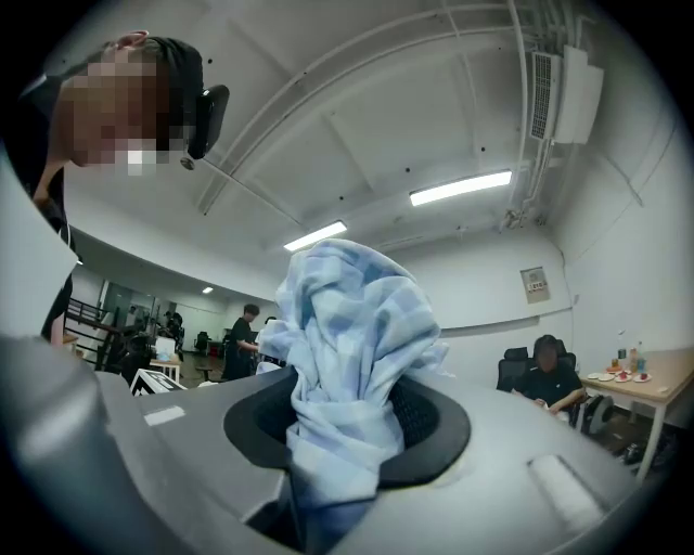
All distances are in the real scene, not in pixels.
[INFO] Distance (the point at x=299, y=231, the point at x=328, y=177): 1.34 metres
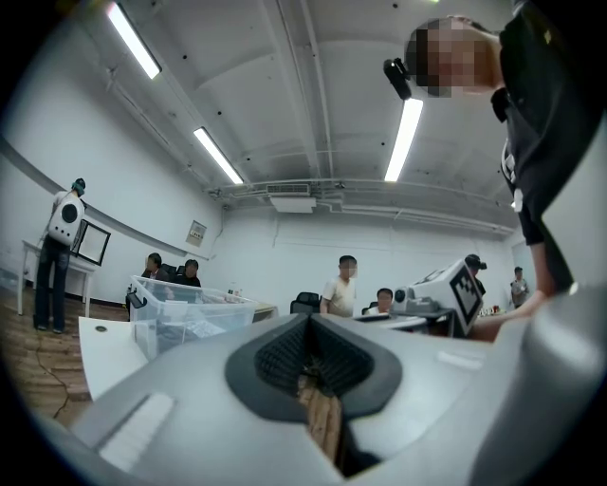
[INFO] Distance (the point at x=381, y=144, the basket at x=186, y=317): 3.12 metres
